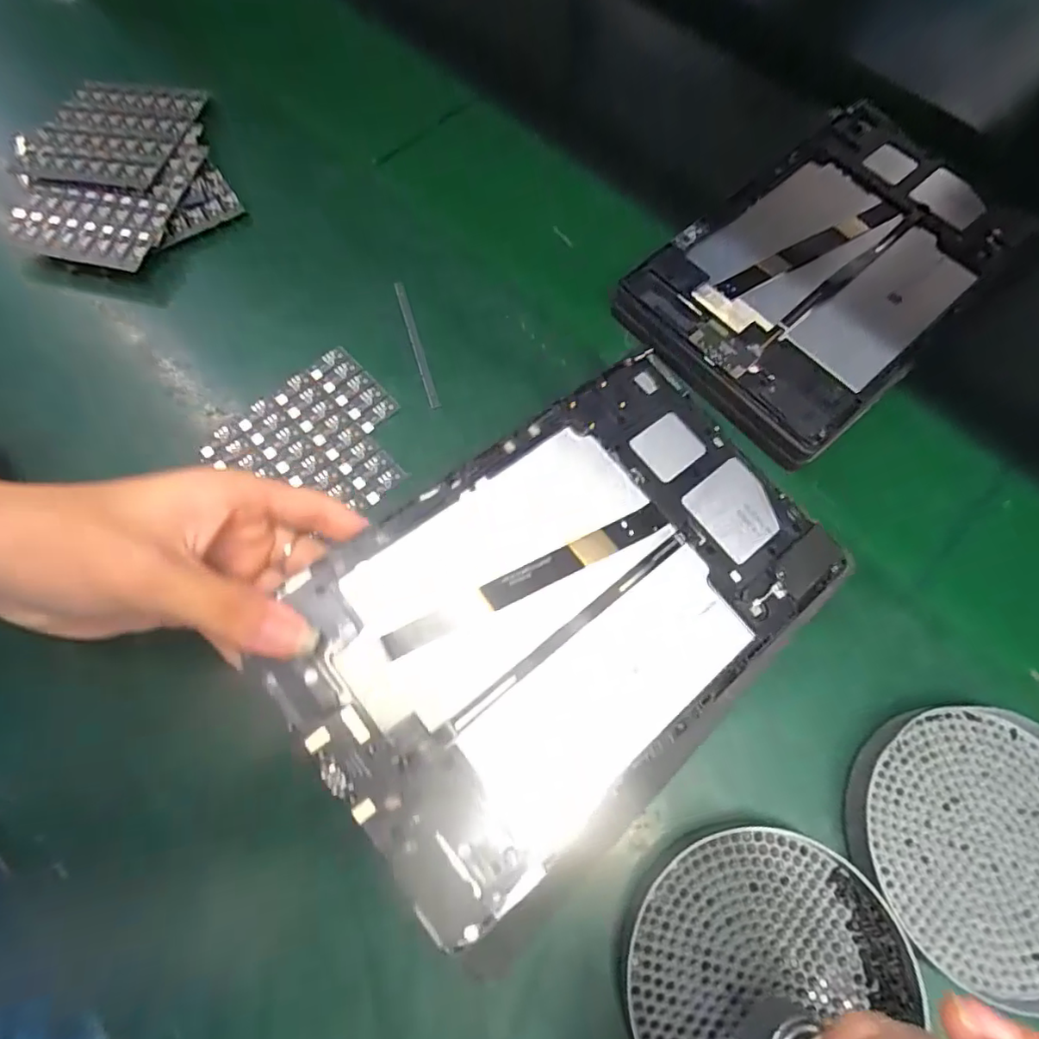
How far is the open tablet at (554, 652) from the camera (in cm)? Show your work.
Opposite edges: (341, 802), (786, 493)
Physical size ≈ 24.0 cm
Apparent size = √((786 - 341)² + (802 - 493)²) = 542 px
Focal length ≈ 570 px
Distance from the camera = focal length · physical size / apparent size = 570 · 24.0 / 542 = 25.2 cm
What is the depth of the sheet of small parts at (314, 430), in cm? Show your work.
Opposite edges: (201, 460), (351, 355)
Physical size ≈ 10.4 cm
Apparent size = √((351 - 201)² + (460 - 355)²) = 183 px
Distance from the camera = focal length · physical size / apparent size = 570 · 10.4 / 183 = 32.4 cm
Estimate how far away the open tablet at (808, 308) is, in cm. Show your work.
Opposite edges: (920, 147), (699, 396)
Physical size ≈ 20.8 cm
Apparent size = √((920 - 699)² + (396 - 147)²) = 333 px
Distance from the camera = focal length · physical size / apparent size = 570 · 20.8 / 333 = 35.6 cm
